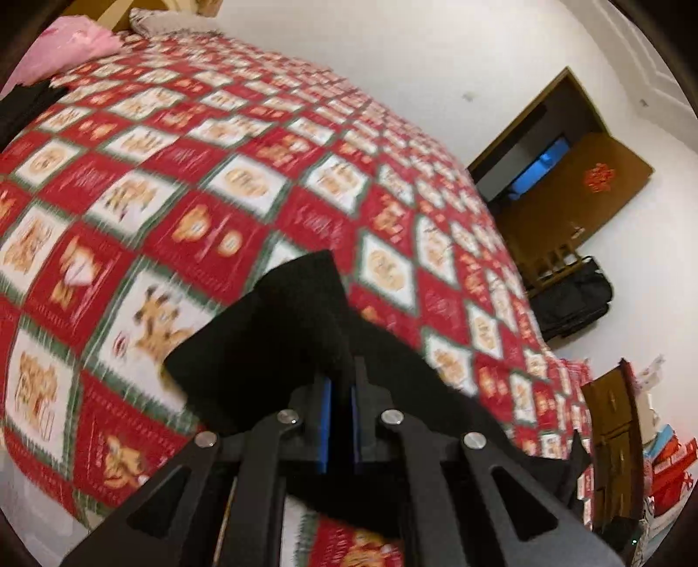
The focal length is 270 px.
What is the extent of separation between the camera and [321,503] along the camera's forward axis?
13.9cm

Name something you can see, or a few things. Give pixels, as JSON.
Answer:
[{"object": "black bag", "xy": [572, 301]}, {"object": "pants", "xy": [279, 332]}, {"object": "brown door", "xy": [567, 188]}]

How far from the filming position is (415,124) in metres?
1.818

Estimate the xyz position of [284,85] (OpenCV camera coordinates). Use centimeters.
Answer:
(-15.9, -59.2, 55.7)

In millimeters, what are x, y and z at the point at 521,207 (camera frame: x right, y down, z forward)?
(1913, -960, 2250)

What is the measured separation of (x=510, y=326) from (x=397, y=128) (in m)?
0.832

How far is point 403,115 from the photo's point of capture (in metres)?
1.761

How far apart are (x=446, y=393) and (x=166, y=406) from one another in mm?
205

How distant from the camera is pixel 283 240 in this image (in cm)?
24.6

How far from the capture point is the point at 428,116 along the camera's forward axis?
1.749 m

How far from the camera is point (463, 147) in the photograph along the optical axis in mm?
1915

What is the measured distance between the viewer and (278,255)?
0.768 ft

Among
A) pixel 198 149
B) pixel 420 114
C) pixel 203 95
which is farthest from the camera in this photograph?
pixel 420 114

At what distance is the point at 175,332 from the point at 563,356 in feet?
7.111

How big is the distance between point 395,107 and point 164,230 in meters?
2.196

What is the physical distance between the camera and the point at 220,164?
10.25 inches

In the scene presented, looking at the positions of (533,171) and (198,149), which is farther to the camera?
(533,171)

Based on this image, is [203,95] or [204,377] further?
[203,95]
